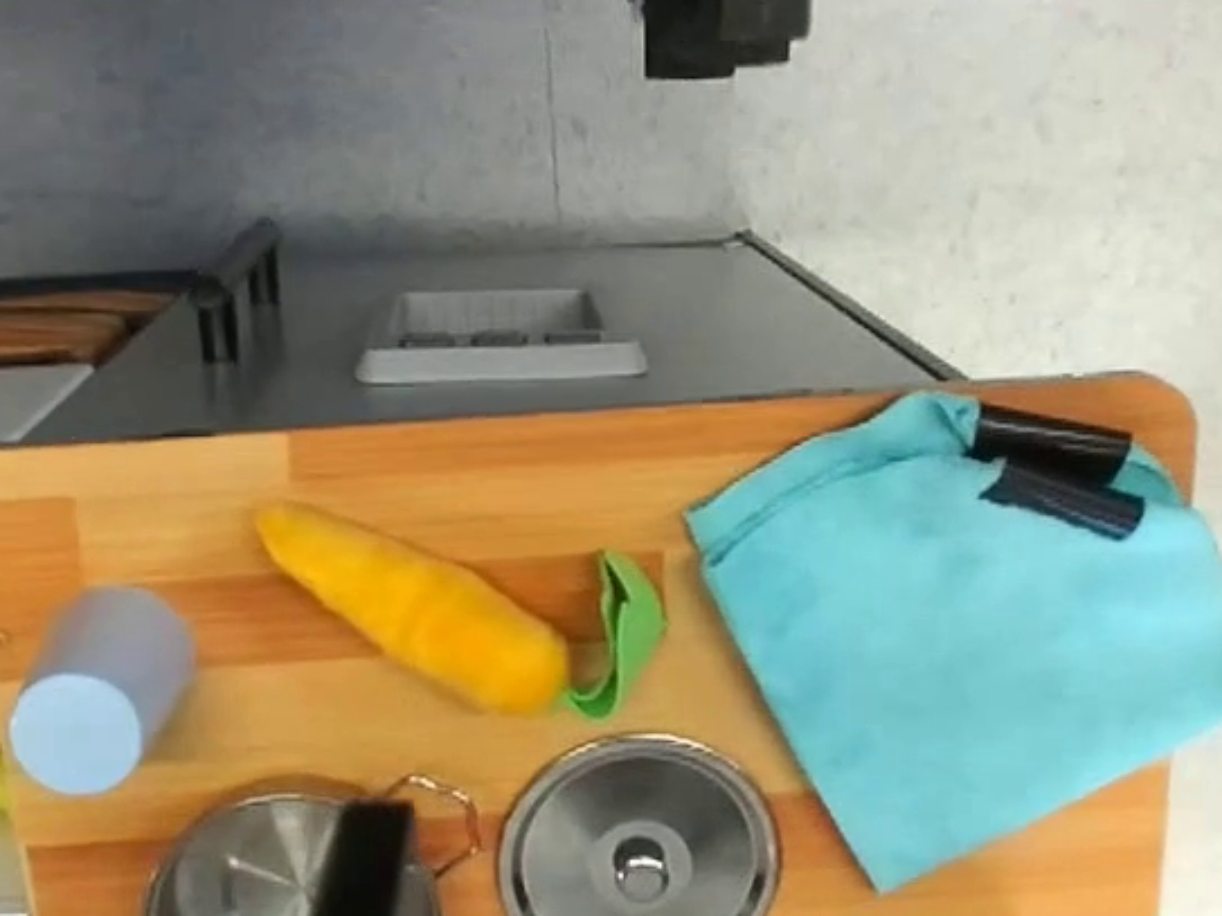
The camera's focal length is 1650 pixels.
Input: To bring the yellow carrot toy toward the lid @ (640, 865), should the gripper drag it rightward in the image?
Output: yes
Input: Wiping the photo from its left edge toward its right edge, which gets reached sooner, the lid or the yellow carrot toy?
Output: the yellow carrot toy
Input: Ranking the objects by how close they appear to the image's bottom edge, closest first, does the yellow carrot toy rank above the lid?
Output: no
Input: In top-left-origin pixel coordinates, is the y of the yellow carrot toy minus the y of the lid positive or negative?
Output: negative
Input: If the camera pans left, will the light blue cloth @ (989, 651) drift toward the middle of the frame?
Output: no
